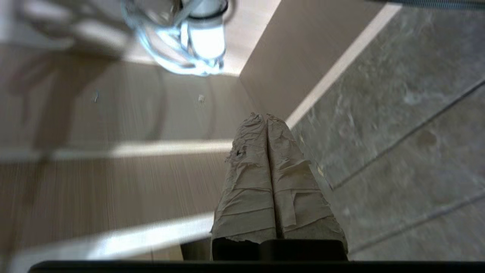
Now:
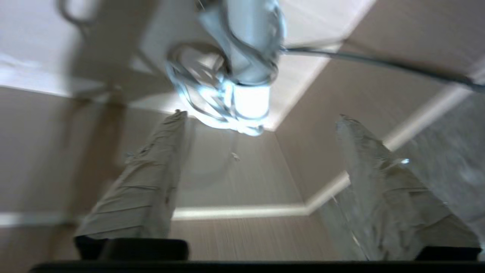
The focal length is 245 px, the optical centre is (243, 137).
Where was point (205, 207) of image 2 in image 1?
[175, 143]
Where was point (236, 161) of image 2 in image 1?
[203, 103]
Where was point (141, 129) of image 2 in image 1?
[104, 76]
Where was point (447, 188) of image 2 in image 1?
[392, 112]
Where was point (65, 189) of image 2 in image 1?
[34, 130]
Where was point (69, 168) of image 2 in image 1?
[34, 111]
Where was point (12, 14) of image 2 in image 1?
out of view
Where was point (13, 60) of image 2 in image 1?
out of view
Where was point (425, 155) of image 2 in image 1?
[375, 85]
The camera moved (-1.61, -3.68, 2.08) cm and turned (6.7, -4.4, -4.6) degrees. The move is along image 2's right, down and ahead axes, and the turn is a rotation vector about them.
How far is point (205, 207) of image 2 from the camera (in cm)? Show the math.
In image 1: (175, 143)
Lens distortion: small
Corrected for the turn = (175, 143) rotated by (-6.7, 4.4, 4.6) degrees = (193, 167)
Disparity in y = 167 - 207 = -40 px
Pixels from centre = 167 - 137 = 30 px
Depth = (focal length * move down - pixels from centre * move ahead) / disparity = (245 * (-3.68) - 30 * 2.08) / (-40) = (-901.6 - 62.4) / (-40) = -964 / (-40) = 24.1 cm
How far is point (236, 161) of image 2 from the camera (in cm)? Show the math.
In image 1: (203, 103)
Lens distortion: small
Corrected for the turn = (203, 103) rotated by (-6.7, 4.4, 4.6) degrees = (224, 130)
Disparity in y = 130 - 161 = -31 px
Pixels from centre = 130 - 137 = -7 px
Depth = (focal length * move down - pixels from centre * move ahead) / disparity = (245 * (-3.68) - (-7) * 2.08) / (-31) = (-901.6 - (-14.56)) / (-31) = -887.04 / (-31) = 28.6 cm
